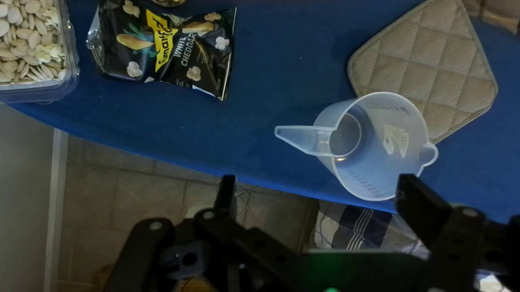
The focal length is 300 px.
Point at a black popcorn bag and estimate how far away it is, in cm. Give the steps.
Location: (150, 46)
Endpoints: (87, 40), (231, 54)
Size in the image = sqrt((231 - 87)^2 + (54 - 40)^2) = 145 px
True size: about 18.1 cm
Distance from the camera = focal length * true size / size in the image = 300 * 18.1 / 145 = 37.4 cm
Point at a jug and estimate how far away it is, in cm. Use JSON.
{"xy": [365, 138], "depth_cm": 48.9}
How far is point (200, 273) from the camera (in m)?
0.115
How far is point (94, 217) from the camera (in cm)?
136.0
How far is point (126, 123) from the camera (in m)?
0.422
